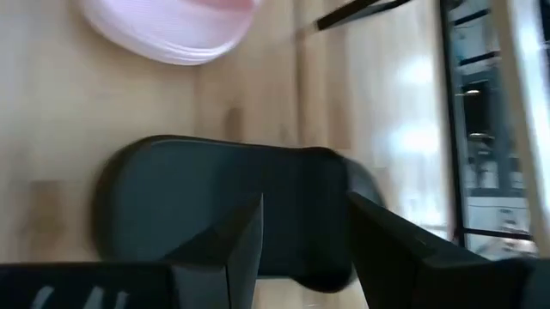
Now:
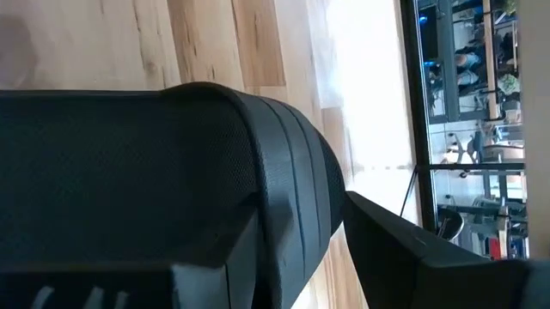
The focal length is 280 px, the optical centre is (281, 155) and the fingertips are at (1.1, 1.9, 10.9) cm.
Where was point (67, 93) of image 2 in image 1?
[252, 147]
